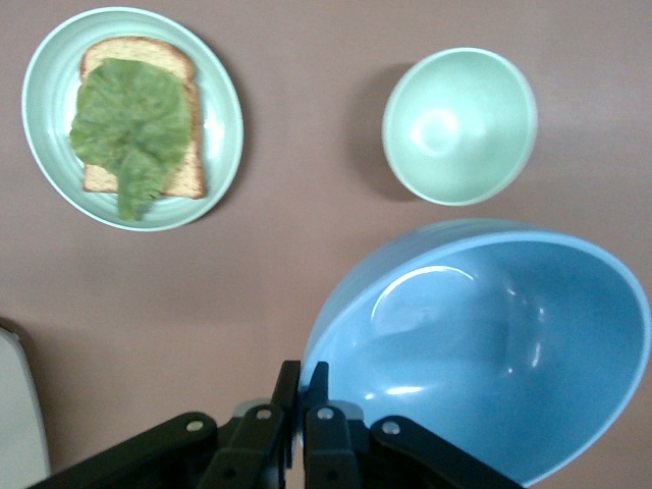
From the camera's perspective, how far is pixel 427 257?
11.4 cm

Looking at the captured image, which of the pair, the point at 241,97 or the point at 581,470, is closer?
the point at 241,97

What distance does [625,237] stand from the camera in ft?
1.446

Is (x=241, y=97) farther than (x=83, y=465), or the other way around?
(x=241, y=97)

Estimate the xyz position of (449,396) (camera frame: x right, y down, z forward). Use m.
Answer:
(0.059, 0.072, 0.192)

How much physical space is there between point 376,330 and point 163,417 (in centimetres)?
40.4

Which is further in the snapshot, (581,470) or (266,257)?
(581,470)

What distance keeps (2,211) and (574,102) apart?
597mm

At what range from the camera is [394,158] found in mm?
365

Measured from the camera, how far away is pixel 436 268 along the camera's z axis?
0.183 metres

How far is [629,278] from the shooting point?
0.404 feet

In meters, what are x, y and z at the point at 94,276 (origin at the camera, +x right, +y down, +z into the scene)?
(-0.257, 0.030, 0.428)

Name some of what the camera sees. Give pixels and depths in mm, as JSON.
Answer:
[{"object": "blue bowl", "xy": [489, 347], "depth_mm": 189}]

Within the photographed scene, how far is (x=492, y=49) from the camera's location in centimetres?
38.2

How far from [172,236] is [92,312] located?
0.131m

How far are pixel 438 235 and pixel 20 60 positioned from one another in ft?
1.438

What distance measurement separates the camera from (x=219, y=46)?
0.371 m

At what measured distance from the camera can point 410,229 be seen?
0.430 m
